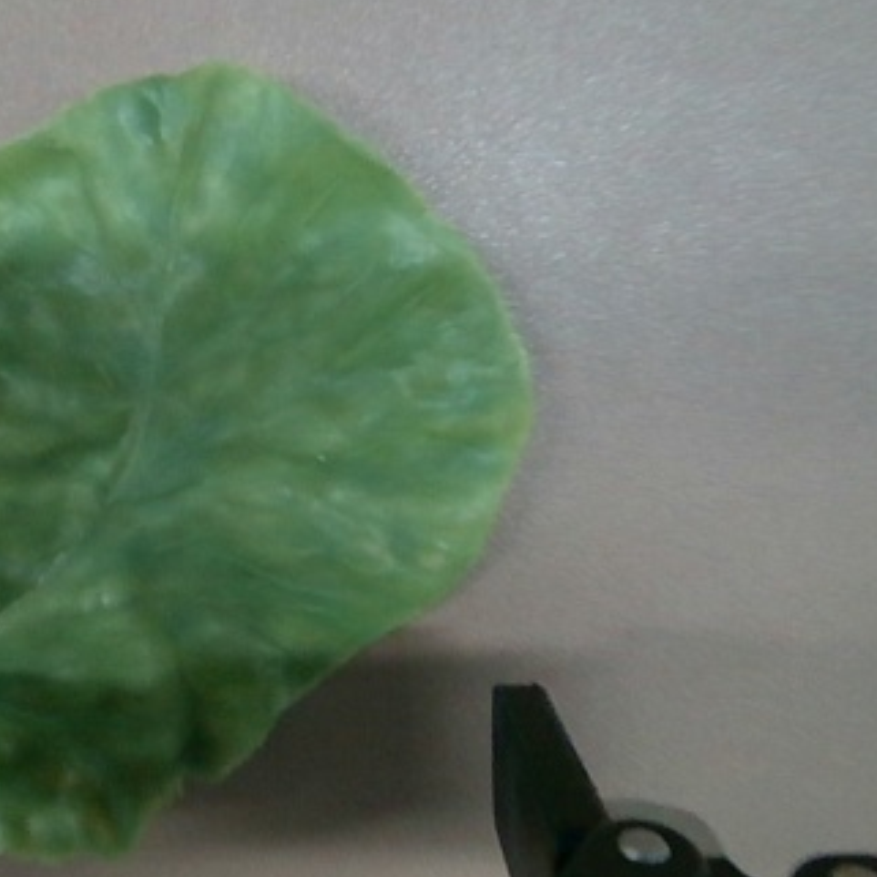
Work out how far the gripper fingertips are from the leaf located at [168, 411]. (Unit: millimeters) ~48 millimeters
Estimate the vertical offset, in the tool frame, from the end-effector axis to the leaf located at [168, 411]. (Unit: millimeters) up 46 millimeters
